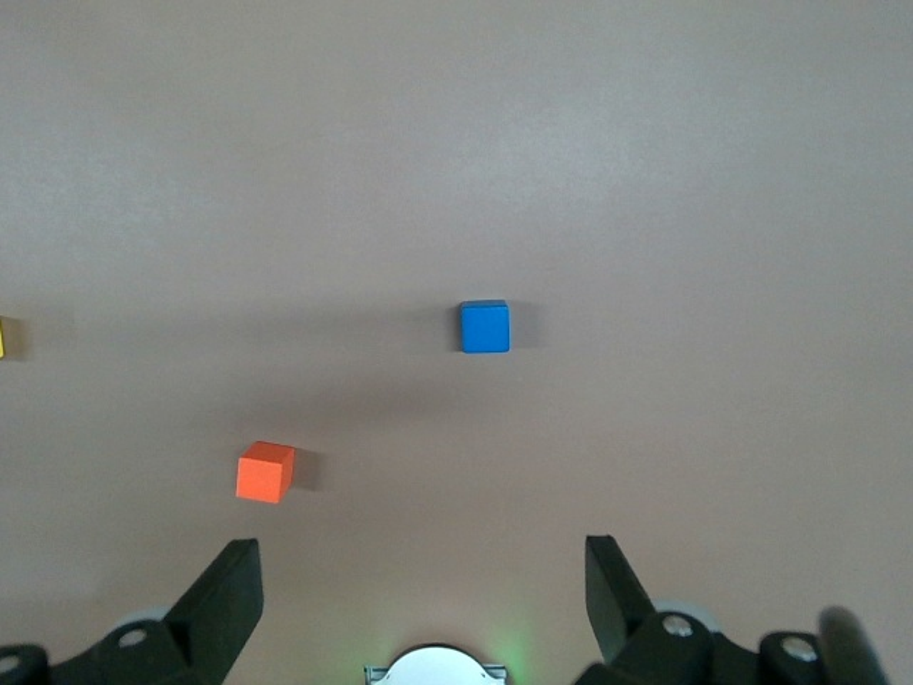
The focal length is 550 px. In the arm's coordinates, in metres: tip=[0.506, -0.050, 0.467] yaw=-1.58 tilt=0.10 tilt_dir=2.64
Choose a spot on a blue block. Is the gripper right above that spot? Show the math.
Blue block: pixel (482, 317)
Going straight down, the gripper lands at: (465, 318)
Offset right in the picture ≈ 0.019 m
Offset up in the picture ≈ 0.001 m
Picture right, in the arm's axes = (cos(yaw), sin(yaw)) = (cos(-1.58), sin(-1.58)) = (-0.009, -1.000)
Picture up, in the arm's axes = (-sin(yaw), cos(yaw)) = (1.000, -0.009)
Move = offset right × picture right + offset up × picture up = 0.019 × (-0.009, -1.000) + 0.001 × (1.000, -0.009) = (0.001, -0.019) m
Target = tip + move = (0.506, -0.050) + (0.001, -0.019) = (0.507, -0.069) m
Distance to move = √(0.001² + (-0.019)²) = 0.019 m
Lined up (within 0.02 m)? 0.019 < 0.02, so yes
